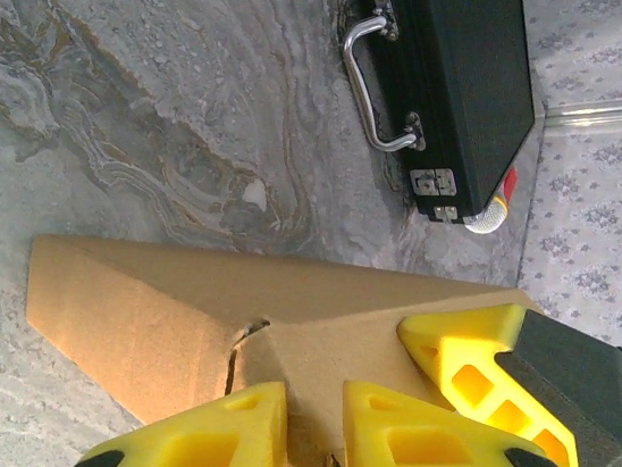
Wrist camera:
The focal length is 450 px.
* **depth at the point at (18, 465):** 7.5in
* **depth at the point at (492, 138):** 16.5in
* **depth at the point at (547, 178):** 33.3in
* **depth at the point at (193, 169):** 9.8in
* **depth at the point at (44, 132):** 7.5in
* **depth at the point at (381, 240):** 16.0in
